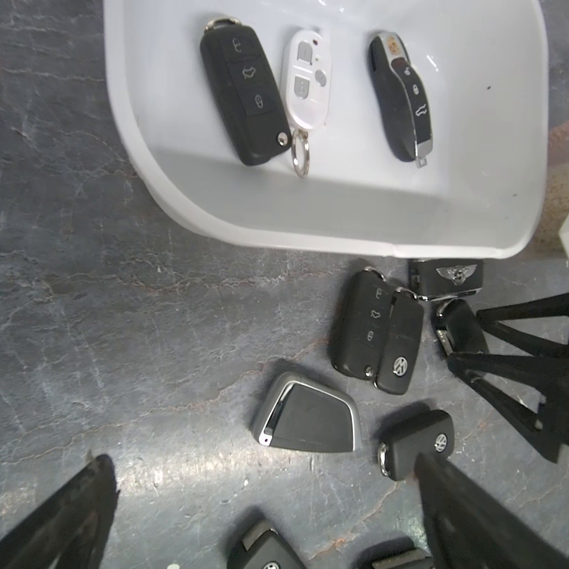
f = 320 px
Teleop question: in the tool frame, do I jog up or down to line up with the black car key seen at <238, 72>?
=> It's up.
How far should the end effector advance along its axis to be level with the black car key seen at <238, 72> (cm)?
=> 12.8 centimeters from the fingertips.
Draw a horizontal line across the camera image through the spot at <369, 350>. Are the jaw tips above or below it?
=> In the camera image, the jaw tips are below the spot at <369, 350>.
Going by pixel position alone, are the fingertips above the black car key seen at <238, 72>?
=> No.
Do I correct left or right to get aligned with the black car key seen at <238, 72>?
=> Easy: left.
